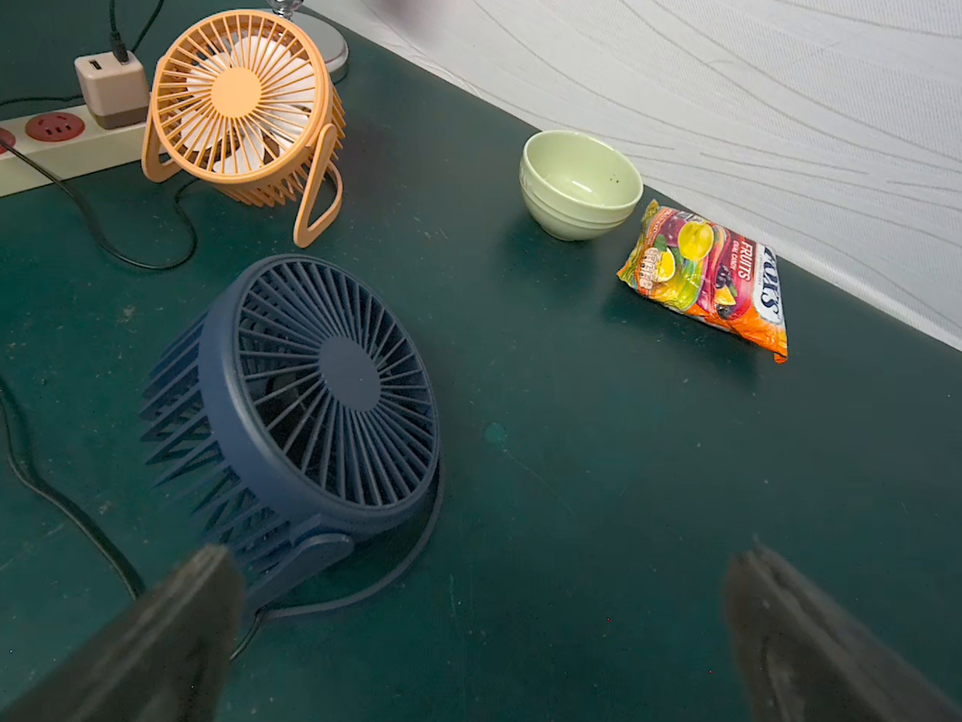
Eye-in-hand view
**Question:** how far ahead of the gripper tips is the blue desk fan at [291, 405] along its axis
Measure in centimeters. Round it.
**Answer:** roughly 10 centimeters

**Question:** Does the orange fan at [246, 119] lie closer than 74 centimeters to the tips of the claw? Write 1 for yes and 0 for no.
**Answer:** 1

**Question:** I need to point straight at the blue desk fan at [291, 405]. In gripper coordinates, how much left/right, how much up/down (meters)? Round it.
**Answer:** 0.08 meters left, 0.04 meters down

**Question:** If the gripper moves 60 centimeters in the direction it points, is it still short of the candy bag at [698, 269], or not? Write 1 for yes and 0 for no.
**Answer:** 0

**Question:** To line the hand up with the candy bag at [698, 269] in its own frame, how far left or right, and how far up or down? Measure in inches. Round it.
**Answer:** 8 inches right, 4 inches down

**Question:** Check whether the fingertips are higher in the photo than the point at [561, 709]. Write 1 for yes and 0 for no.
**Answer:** 1

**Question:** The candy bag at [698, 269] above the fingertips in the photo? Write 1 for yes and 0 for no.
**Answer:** 1

